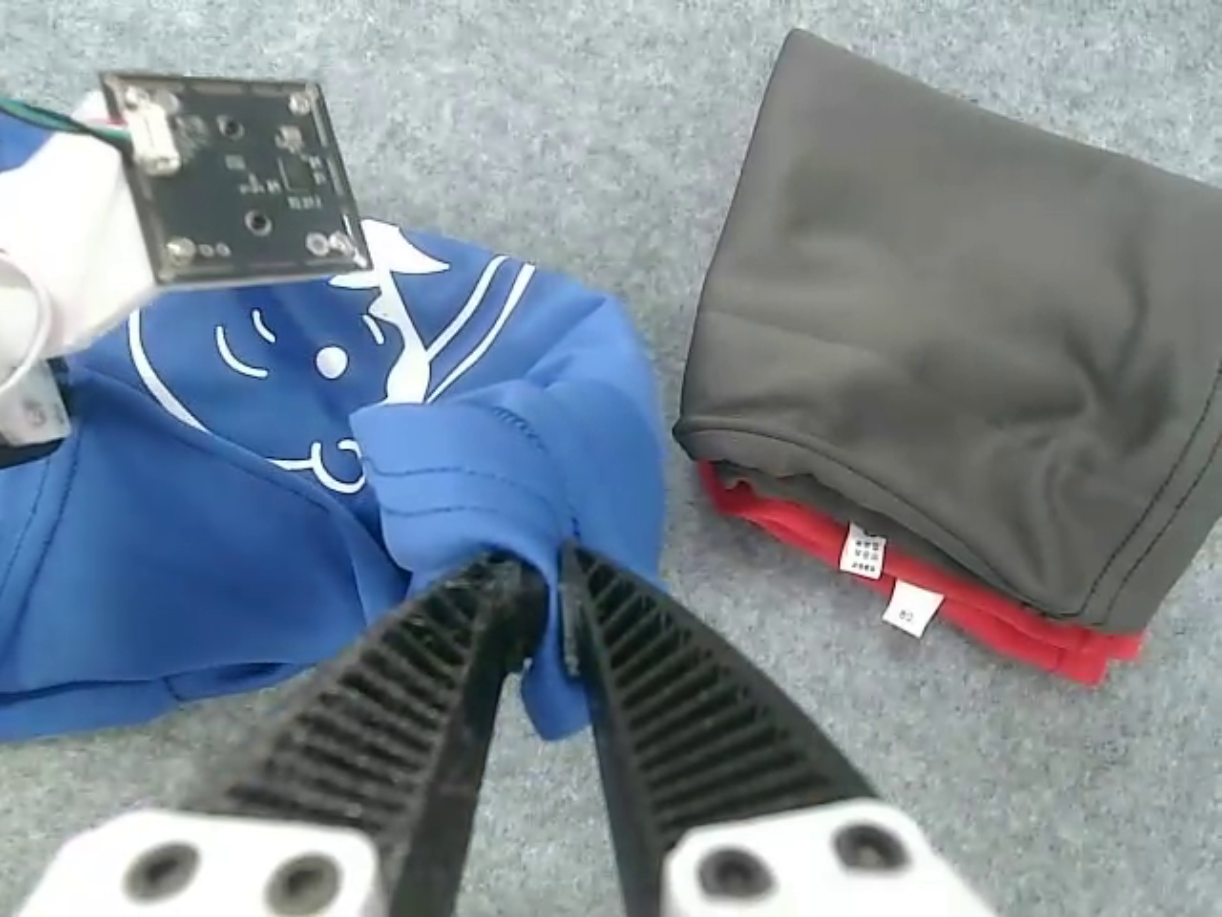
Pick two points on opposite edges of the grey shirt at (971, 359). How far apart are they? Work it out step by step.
Real size ≈ 13.9 cm
Edges: (899, 549), (1056, 137)
Apparent size = √((1056 − 899)² + (549 − 137)²) = 441 px
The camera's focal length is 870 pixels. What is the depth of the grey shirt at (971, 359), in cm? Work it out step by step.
Distance = focal length × real size / apparent size = 870 × 13.9 / 441 = 27.4 cm
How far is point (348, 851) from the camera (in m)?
0.074
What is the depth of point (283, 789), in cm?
8.4
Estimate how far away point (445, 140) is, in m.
0.290
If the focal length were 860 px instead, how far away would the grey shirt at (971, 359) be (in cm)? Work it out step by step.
Distance = focal length × real size / apparent size = 860 × 13.9 / 441 = 27.1 cm
